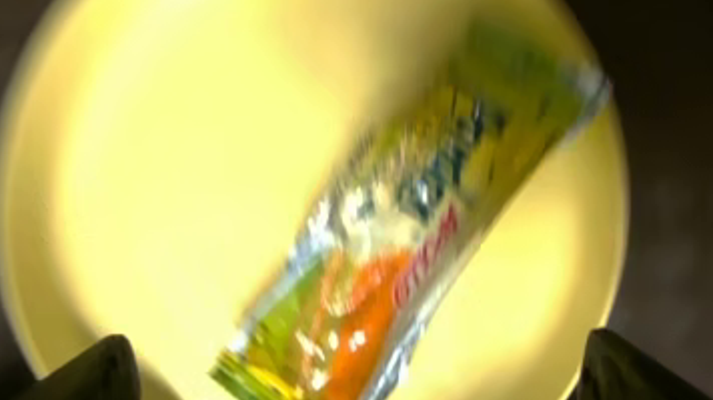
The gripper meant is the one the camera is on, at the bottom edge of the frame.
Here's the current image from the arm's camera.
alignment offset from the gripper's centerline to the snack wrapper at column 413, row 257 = 1.8 cm right; 3.1 cm down
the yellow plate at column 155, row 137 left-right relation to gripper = left
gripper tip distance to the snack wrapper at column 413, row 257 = 9.0 cm
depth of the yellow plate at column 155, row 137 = 20.9 cm
